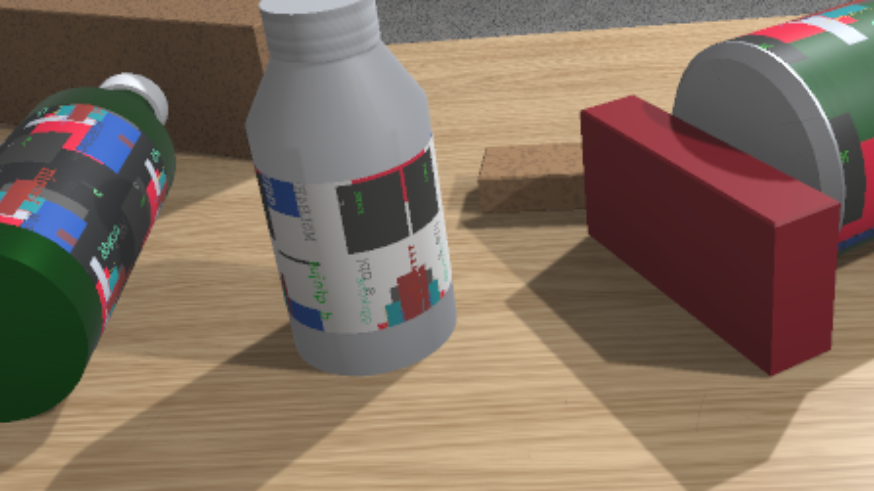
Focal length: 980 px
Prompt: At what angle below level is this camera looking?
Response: 30 degrees

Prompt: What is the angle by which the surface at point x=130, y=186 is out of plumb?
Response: 19 degrees

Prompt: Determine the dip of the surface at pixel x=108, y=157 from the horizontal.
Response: 48 degrees

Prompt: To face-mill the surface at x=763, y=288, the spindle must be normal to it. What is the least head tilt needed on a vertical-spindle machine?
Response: 90 degrees

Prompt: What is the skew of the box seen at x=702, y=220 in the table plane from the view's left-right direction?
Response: 67 degrees

